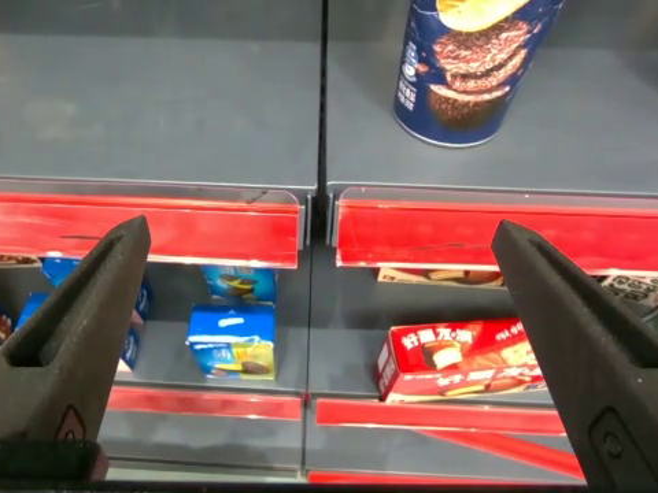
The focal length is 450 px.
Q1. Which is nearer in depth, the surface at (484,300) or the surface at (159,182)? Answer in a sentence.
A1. The surface at (159,182) is in front.

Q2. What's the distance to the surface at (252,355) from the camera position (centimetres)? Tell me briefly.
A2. Roughly 53.0 cm from the viewpoint.

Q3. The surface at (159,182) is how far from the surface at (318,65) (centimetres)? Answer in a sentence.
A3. It's about 14.2 cm.

